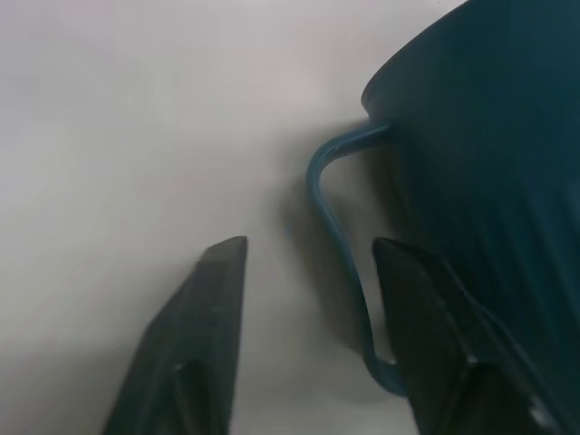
Looking at this photo, is the spot at <559, 320> farther from the camera than the loop handle near <330, 227>?
(A) Yes
(B) No
B
If you stretched a string from the spot at <420, 36> straight to the spot at <559, 320>, how long would it be?
(A) 11.1 cm
(B) 7.1 cm
B
In this picture, how far from the camera is the spot at <504, 278>?
(A) 27.9 cm
(B) 14.1 cm
(C) 7.1 cm
C
The loop handle near <330, 227> and the spot at <224, 163>: distance?
(A) 3.7 cm
(B) 1.8 cm
A
Range to the spot at <224, 163>?
(A) 10.9 cm
(B) 5.5 cm
A
If I'm looking through this camera, how far away is the spot at <420, 36>?
(A) 1.2 cm
(B) 2.3 cm
(C) 4.5 cm
(D) 8.7 cm
D
Distance of the spot at <281, 296> from the lens?
(A) 33.9 cm
(B) 61.2 cm
(C) 10.4 cm
(D) 18.8 cm
C
Distance of the spot at <238, 297> from the lens?
(A) 4.8 cm
(B) 9.0 cm
(C) 2.6 cm
B
